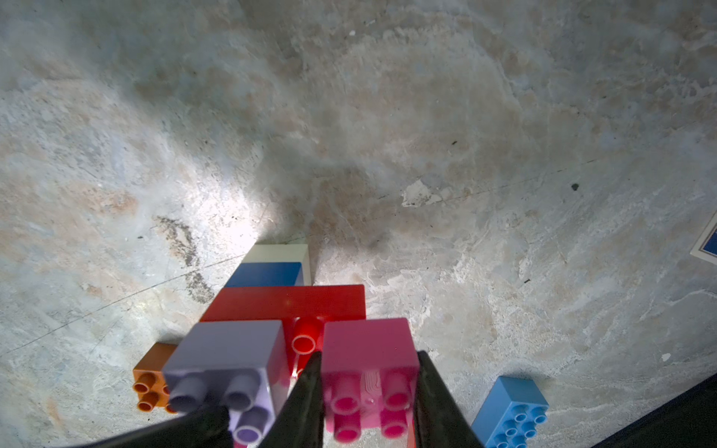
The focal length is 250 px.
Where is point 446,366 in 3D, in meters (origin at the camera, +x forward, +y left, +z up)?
(0.195, -0.063, -0.105)

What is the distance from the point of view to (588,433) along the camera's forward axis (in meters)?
0.24

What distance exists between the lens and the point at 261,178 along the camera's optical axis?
0.13m

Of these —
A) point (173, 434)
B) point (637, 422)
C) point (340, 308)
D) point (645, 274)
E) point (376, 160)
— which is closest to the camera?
point (173, 434)

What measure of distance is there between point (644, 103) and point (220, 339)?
21.9 centimetres

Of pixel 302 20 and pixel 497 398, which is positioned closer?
pixel 302 20

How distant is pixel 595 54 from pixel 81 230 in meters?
0.27

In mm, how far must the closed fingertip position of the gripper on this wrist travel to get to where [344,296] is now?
26

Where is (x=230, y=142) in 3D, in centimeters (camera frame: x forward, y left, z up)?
(12.4, 6.6, 3.6)

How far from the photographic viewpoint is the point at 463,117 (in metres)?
0.13

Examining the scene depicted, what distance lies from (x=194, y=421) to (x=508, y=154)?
16.4cm

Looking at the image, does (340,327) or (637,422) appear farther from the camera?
(637,422)

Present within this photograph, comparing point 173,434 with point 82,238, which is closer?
point 173,434

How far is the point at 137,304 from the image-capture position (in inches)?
6.19

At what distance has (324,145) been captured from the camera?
12.7cm

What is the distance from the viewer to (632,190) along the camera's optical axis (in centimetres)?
14.6

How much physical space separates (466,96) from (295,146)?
0.09 metres

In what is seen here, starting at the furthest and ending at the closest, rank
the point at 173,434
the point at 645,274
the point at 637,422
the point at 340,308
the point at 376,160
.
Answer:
1. the point at 637,422
2. the point at 645,274
3. the point at 376,160
4. the point at 340,308
5. the point at 173,434

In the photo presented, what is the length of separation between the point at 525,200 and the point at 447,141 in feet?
0.19

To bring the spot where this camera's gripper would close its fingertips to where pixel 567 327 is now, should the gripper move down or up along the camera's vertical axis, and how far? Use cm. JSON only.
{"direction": "down", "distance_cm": 2.4}

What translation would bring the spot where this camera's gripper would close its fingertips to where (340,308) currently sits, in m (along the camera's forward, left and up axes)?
(0.008, 0.011, 0.017)

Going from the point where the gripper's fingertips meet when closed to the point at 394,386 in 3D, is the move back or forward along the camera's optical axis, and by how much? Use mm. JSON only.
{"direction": "back", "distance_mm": 19}

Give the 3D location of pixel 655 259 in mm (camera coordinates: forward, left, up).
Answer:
(168, -194, -24)

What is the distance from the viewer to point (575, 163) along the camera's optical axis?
0.453 feet

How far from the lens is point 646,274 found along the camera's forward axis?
172 millimetres

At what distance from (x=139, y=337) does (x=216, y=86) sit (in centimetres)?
16.2

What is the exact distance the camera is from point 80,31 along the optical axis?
0.340 ft
